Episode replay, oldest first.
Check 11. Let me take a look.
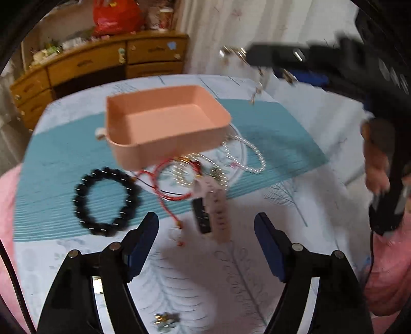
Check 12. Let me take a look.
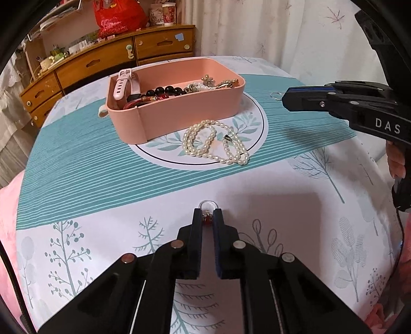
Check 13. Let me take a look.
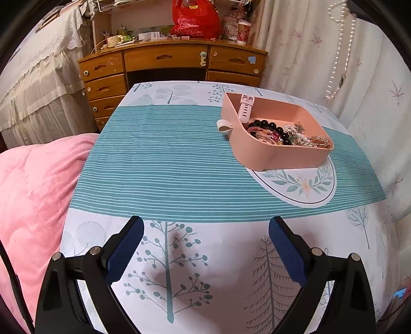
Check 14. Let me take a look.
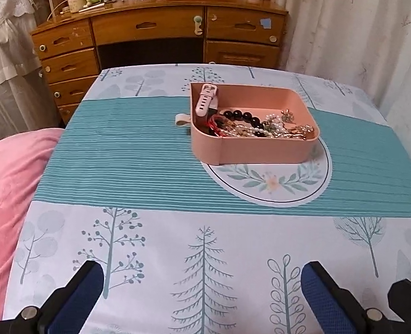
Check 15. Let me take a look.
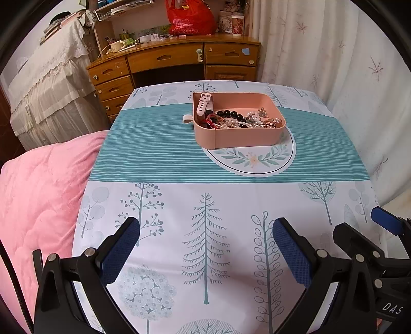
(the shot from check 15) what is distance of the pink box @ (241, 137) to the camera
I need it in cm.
Roughly 26.8 cm from the viewpoint.
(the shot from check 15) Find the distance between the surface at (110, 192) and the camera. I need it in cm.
Around 24.9 cm.
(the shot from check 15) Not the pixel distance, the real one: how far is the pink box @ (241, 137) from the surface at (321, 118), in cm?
About 30.3 cm.
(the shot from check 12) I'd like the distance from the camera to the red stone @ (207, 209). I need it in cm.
Close to 13.5 cm.
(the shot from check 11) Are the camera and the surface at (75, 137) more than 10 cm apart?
Yes.
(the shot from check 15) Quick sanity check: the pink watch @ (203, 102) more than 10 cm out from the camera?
Yes.
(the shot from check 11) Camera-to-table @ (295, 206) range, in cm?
Estimated at 22.3 cm.
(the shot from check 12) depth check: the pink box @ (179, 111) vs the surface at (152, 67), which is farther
The surface at (152, 67) lies farther out.
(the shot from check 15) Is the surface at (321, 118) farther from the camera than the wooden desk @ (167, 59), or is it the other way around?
My answer is the wooden desk @ (167, 59).
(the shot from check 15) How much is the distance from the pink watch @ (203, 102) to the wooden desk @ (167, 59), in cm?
They're about 78.7 cm apart.
